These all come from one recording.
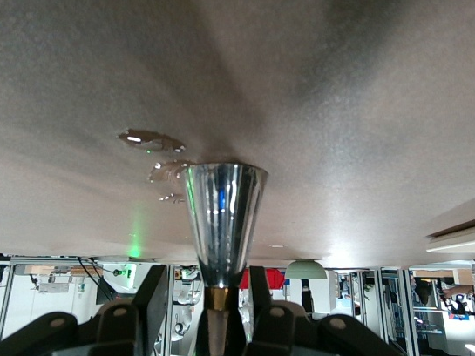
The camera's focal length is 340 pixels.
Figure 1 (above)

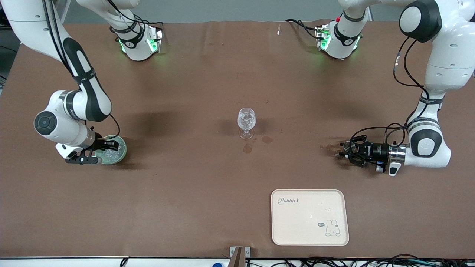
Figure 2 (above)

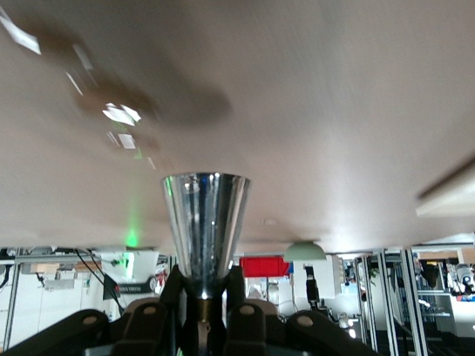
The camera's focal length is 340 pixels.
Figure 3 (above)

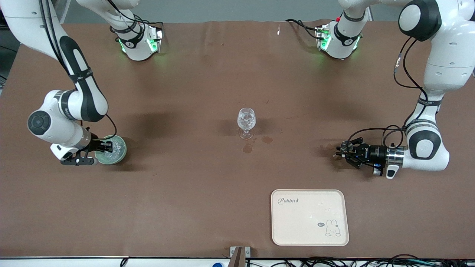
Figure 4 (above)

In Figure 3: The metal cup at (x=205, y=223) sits 131 millimetres from the camera.
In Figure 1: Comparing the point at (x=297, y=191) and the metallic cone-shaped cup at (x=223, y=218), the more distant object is the point at (x=297, y=191).
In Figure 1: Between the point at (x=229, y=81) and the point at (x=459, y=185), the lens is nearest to the point at (x=229, y=81).
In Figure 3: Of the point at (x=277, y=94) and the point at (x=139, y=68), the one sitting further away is the point at (x=277, y=94).
